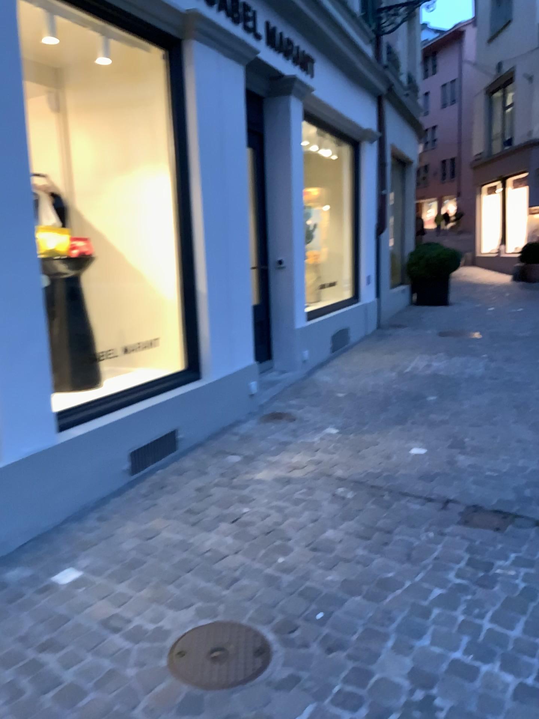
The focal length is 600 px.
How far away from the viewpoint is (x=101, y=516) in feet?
9.50

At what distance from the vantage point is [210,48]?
3.98 metres

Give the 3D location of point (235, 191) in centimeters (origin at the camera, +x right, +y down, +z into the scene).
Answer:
(-23, -115, 432)

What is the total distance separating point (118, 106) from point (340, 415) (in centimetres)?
264

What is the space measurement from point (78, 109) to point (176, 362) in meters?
1.89

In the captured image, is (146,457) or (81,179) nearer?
(146,457)

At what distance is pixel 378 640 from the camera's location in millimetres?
1981

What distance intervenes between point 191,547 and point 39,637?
733mm

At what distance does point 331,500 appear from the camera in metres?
3.03

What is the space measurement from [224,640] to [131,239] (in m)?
2.92

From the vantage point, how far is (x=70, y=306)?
3586 mm

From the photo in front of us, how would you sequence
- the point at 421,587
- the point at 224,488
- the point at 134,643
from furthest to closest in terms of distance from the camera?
the point at 224,488 > the point at 421,587 > the point at 134,643

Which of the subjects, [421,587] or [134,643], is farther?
[421,587]

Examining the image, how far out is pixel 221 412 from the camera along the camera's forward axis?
4.17 metres

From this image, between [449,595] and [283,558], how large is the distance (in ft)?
2.20

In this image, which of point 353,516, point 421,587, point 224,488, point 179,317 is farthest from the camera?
point 179,317

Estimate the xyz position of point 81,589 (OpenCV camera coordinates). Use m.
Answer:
(-0.71, 0.91, 2.30)

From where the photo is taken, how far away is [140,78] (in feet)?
13.1

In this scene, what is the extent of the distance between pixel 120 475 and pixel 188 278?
1.43 m

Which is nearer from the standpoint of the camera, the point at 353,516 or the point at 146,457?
the point at 353,516

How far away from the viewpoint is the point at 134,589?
2299 millimetres

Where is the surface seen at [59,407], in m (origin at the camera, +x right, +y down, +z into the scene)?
(-1.07, 0.28, 3.07)

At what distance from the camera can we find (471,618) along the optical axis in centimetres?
208
